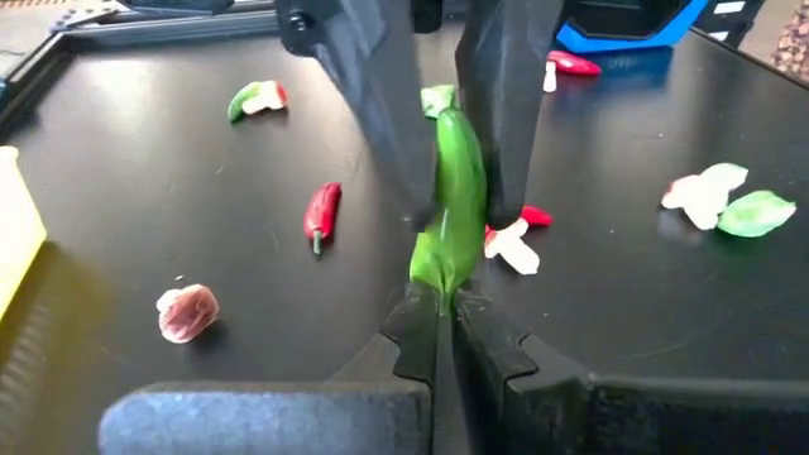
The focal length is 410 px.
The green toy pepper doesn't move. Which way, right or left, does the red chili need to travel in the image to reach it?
right
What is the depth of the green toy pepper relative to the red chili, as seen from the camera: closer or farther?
closer
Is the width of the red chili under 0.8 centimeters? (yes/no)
No
